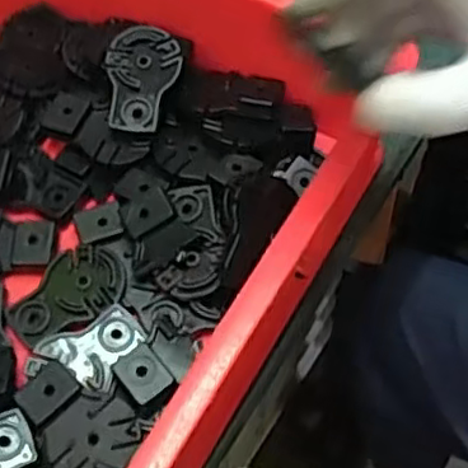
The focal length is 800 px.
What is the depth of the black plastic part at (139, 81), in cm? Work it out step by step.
Edge pixels: (143, 25), (143, 138)
True size ≈ 6.5 cm
Size in the image = 138 - 25 = 113 px
Distance = focal length × true size / size in the image = 800 × 6.5 / 113 = 46.0 cm
